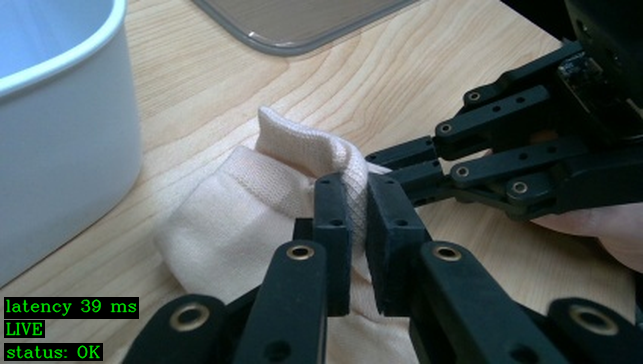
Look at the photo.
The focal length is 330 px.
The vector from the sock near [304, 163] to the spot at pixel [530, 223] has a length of 16.3 cm.
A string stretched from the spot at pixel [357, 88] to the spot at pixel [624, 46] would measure 14.3 cm.
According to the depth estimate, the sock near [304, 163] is 12.3 cm from the camera.
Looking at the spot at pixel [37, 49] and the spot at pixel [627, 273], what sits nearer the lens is the spot at pixel [37, 49].
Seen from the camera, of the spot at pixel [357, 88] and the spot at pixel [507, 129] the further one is the spot at pixel [357, 88].
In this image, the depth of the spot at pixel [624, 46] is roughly 10.1 cm.
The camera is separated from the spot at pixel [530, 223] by 20.5 cm.
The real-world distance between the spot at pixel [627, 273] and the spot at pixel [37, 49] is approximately 33.9 cm.
